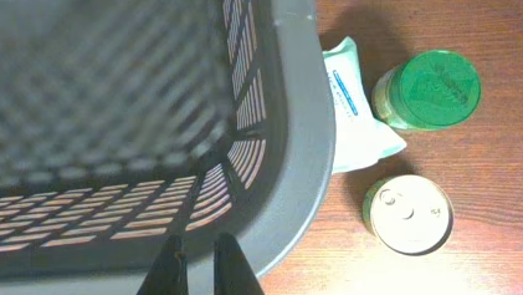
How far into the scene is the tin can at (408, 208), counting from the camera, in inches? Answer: About 14.8 in.
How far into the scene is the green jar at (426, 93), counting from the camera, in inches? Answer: About 13.3 in.
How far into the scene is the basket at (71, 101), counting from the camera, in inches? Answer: About 16.8 in.
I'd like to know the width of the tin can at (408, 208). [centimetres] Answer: About 7.9 cm.
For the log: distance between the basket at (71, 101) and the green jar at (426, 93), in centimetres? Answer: About 33.9 cm.
